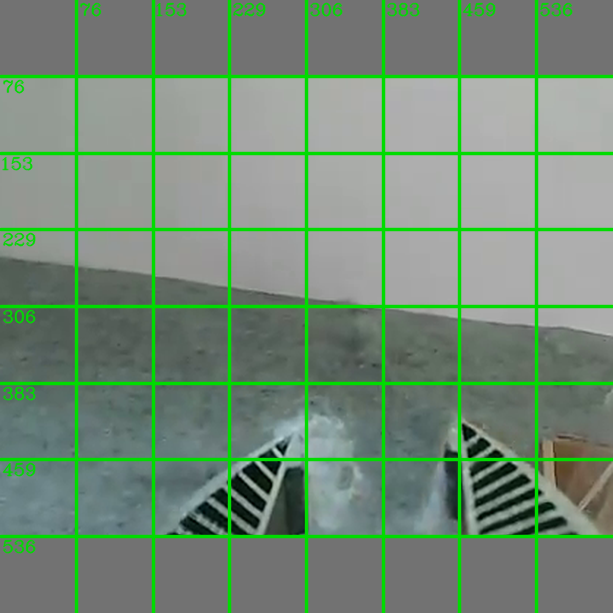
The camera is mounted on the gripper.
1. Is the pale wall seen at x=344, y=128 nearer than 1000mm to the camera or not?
yes
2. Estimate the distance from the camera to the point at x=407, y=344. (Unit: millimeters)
515
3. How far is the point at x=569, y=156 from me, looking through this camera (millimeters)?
458
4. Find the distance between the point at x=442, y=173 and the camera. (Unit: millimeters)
477
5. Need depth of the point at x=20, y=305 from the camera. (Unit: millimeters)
531
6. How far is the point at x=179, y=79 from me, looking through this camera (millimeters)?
480
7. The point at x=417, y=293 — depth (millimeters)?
521
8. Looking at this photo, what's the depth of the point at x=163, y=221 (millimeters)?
528
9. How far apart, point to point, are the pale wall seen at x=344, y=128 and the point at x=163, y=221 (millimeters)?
160
